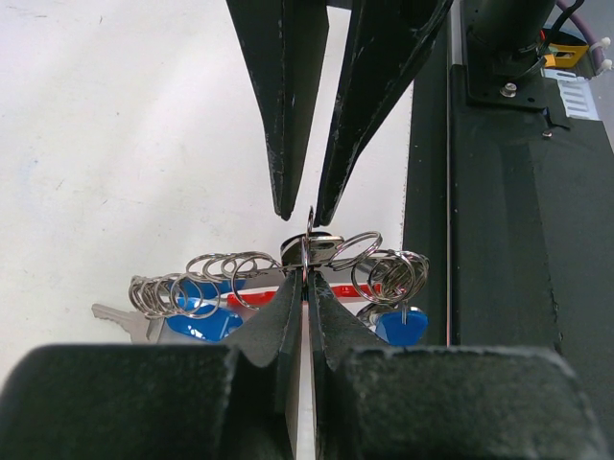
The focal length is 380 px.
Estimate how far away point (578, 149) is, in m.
0.313
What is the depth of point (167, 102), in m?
0.344
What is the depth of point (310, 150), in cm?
31.6
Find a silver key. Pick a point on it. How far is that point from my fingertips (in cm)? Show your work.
Where the fingertips would meet: at (304, 279), depth ≈ 14.9 cm
Silver key: at (144, 330), depth ≈ 23.4 cm
Forward = object depth − fingertip depth = 23.4 − 14.9 = 8.5 cm
Right of the fingertips ≈ -10.1 cm
Down from the fingertips ≈ 4.2 cm
Distance = √(forward² + right² + down²) = √(8.5² + (-10.1)² + 4.2²) = 13.9 cm
